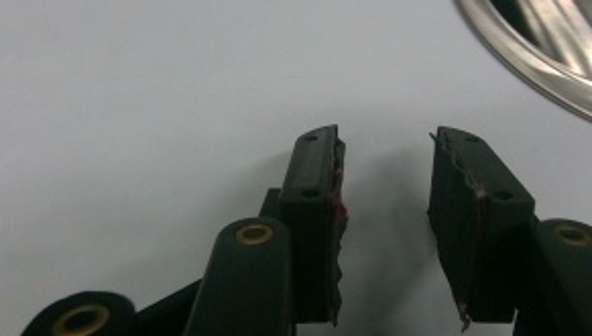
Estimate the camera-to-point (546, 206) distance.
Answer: 4.1 inches
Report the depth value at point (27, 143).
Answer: 4.8 inches
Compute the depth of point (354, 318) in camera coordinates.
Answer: 3.7 inches
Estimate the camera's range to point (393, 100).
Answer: 4.7 inches
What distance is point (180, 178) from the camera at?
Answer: 4.5 inches
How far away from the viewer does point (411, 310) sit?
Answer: 3.7 inches
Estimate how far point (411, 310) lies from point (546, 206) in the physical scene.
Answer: 1.7 inches
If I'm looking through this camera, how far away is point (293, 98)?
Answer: 4.8 inches
